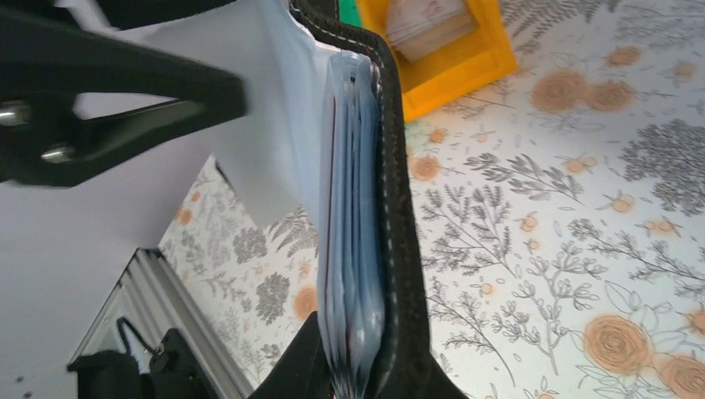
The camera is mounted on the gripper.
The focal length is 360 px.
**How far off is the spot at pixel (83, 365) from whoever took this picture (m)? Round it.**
0.36

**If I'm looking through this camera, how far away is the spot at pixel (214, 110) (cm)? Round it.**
12

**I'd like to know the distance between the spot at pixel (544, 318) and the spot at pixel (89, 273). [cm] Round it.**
70

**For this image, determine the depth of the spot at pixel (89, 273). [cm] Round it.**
62

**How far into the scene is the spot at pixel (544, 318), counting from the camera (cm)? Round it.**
28

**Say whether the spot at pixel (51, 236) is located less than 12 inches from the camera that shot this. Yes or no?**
No

